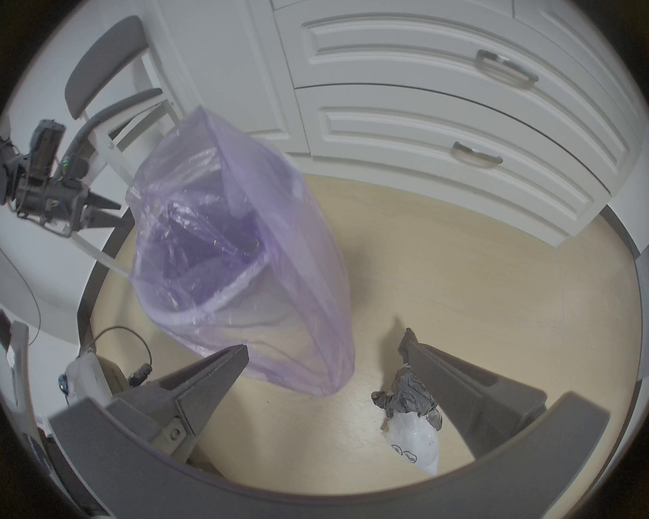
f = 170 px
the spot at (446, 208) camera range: 0.391 meters.
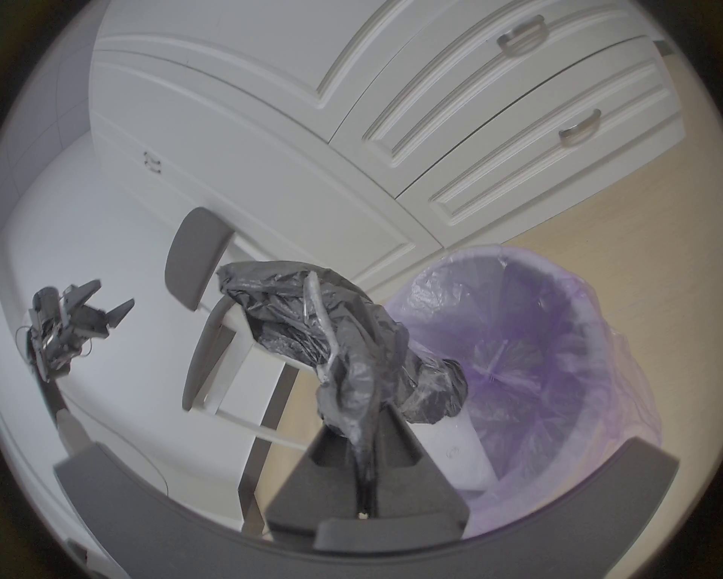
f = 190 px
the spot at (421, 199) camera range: 0.375 meters.
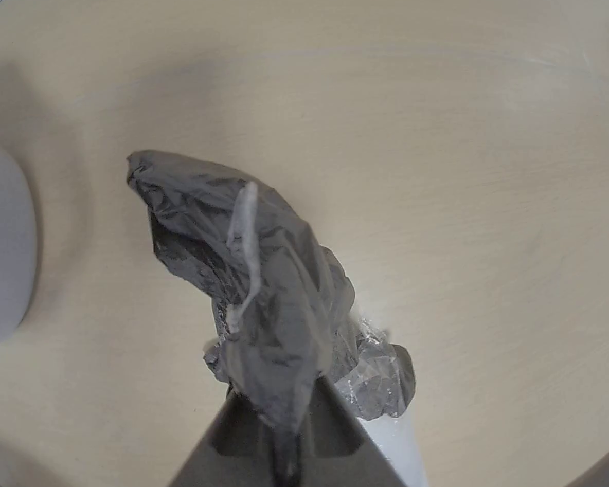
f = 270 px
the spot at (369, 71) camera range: 0.173 meters.
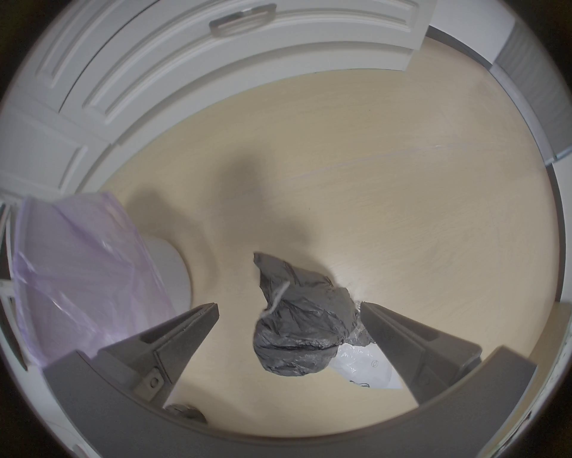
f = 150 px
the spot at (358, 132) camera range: 0.228 meters.
